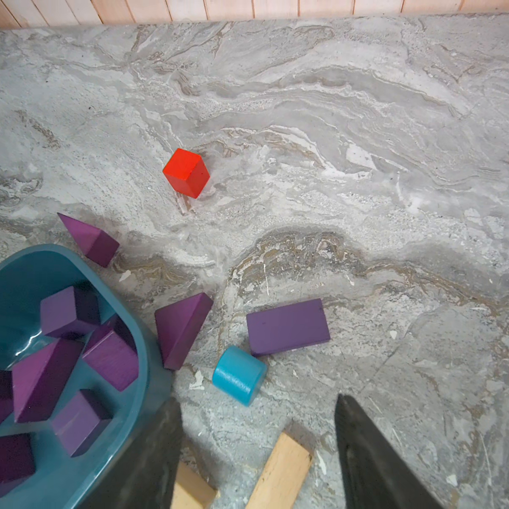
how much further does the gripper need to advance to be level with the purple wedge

10.6cm.

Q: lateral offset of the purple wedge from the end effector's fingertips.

6.2cm to the left.

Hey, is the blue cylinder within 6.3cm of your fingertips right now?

No.

